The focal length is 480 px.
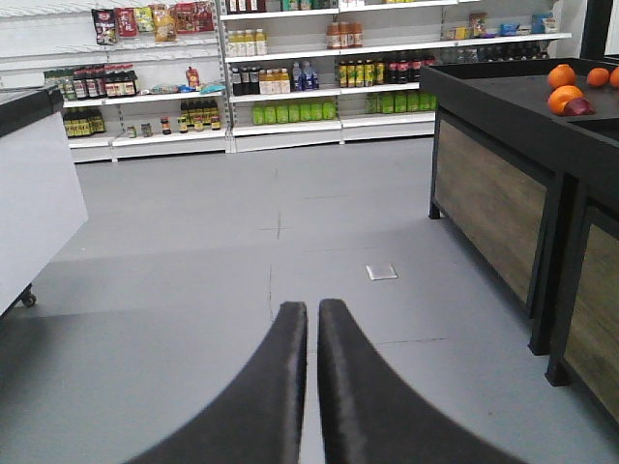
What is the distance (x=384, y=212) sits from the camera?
258.6 centimetres

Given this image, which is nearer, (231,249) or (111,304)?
(111,304)

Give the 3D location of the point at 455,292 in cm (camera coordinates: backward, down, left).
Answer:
(-182.6, 28.7, -55.9)

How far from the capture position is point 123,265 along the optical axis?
2.212 m

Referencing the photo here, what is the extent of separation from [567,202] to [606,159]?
0.247m

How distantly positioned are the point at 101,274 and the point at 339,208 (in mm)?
1254

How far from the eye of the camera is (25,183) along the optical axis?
1.453m

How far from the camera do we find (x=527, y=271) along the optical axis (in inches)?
58.56

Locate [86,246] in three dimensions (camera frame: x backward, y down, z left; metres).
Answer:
(-2.413, 0.150, 1.107)

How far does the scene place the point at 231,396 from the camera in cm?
7.6

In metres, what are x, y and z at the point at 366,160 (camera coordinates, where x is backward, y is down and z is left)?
(-3.468, -0.408, -0.421)

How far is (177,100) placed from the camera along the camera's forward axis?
400.2 centimetres

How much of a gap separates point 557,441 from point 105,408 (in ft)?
3.978

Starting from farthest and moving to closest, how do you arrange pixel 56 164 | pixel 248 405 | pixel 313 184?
1. pixel 313 184
2. pixel 56 164
3. pixel 248 405

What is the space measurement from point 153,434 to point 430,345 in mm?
868

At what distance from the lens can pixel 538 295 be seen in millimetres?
1420

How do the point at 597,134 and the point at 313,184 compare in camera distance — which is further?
the point at 313,184

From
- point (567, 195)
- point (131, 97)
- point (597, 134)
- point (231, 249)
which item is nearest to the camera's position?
point (597, 134)

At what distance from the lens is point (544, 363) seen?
4.688ft

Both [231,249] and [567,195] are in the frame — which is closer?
[567,195]

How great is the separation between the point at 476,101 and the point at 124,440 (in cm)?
148.0

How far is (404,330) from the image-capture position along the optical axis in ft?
5.360

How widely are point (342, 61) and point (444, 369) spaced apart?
306.1cm
